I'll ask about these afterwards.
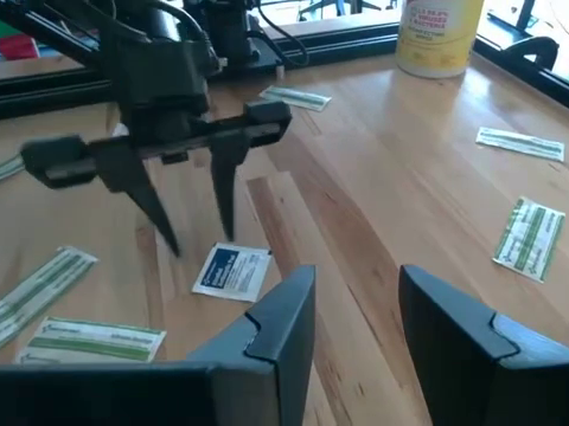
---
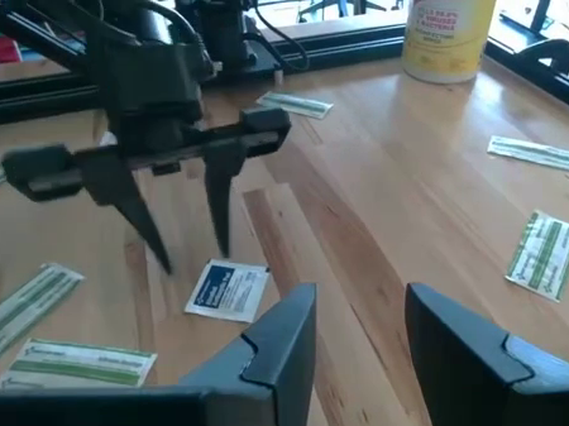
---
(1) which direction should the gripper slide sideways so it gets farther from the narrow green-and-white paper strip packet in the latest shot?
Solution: Right.
